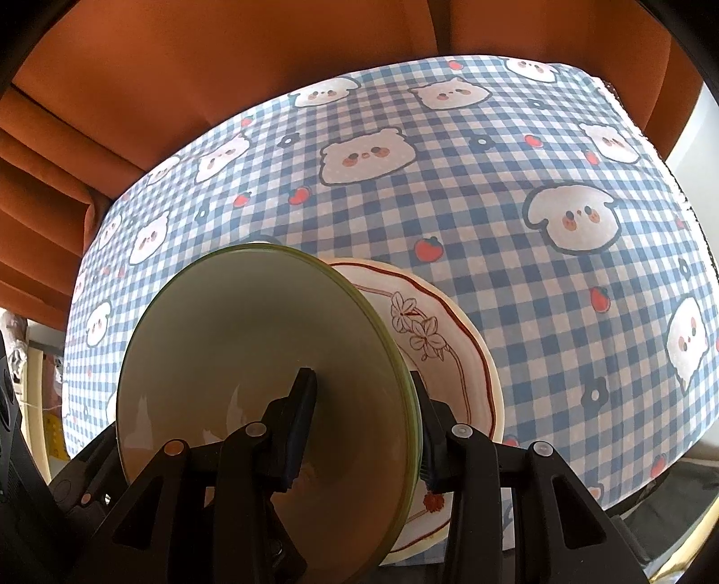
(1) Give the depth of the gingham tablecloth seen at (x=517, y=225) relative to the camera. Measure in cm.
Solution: 19.9cm, roughly.
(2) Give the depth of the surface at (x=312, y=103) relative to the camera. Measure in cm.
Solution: 32.2cm, roughly.
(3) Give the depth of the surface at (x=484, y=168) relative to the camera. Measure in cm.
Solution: 22.2cm, roughly.
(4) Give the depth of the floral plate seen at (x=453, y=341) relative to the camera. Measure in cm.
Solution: 13.5cm, roughly.
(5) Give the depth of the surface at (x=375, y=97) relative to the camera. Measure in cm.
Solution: 29.4cm, roughly.
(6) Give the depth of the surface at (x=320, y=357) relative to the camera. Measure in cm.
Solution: 11.0cm, roughly.
